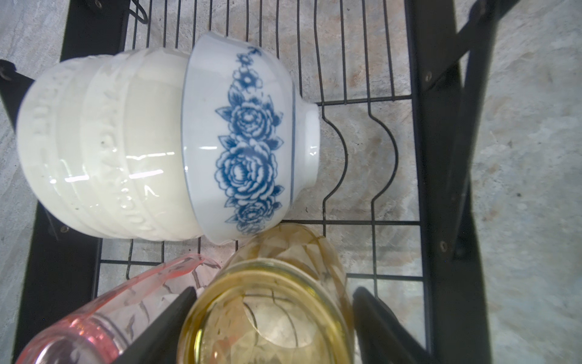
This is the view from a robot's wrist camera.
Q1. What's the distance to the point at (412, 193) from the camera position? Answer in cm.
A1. 16.9 centimeters

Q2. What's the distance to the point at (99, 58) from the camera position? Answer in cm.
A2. 10.7 centimeters

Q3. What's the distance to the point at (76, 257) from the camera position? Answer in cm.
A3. 17.3 centimeters

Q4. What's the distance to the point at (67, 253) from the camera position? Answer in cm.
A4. 16.8 centimeters

